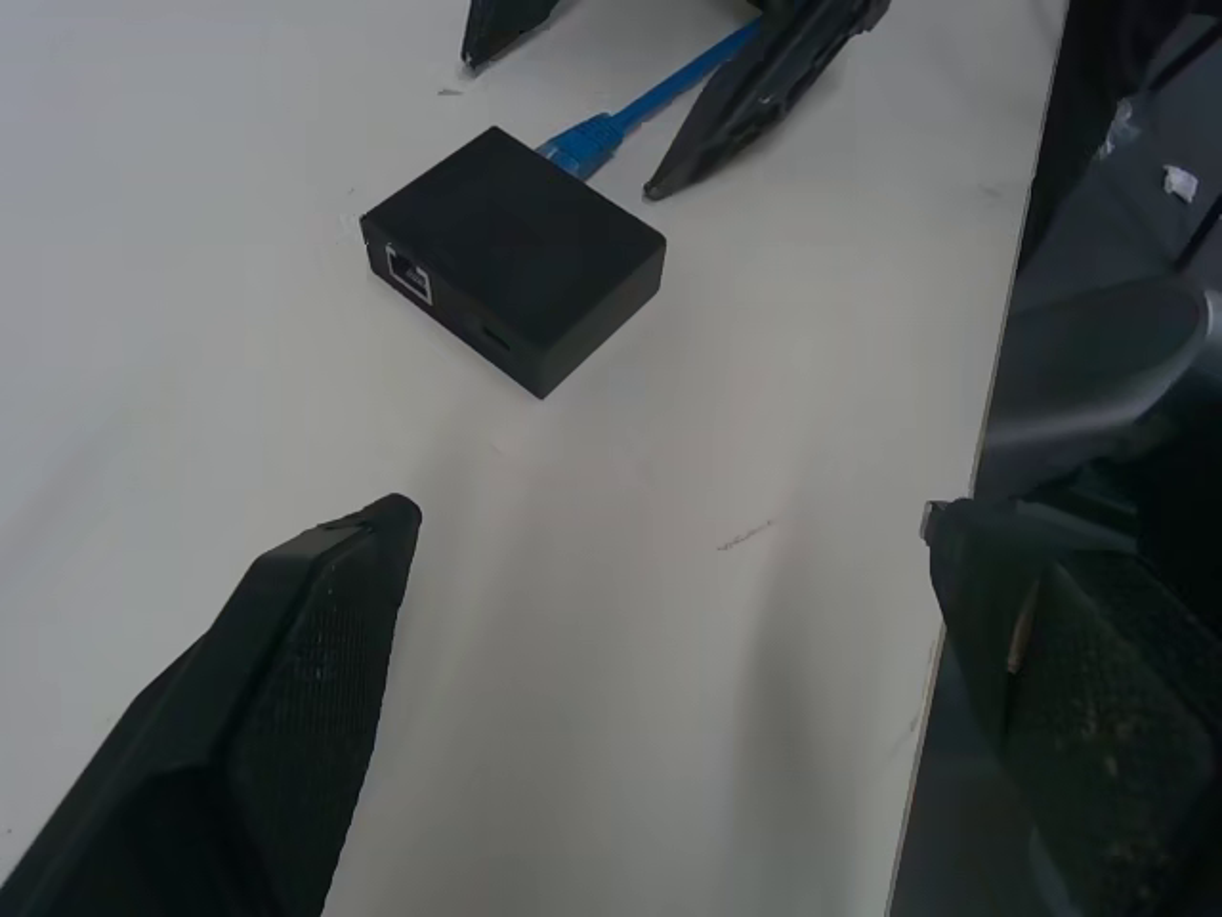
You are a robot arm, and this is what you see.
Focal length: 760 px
<question>Camera distance of the small black box? Reply in plain English.</question>
<answer>The camera sees the small black box at a depth of 17.1 cm.</answer>
<question>How much jaw opening does the small black box require? Reply in plain English.</question>
<answer>Width-wise, the small black box comes in at 5.8 cm.</answer>
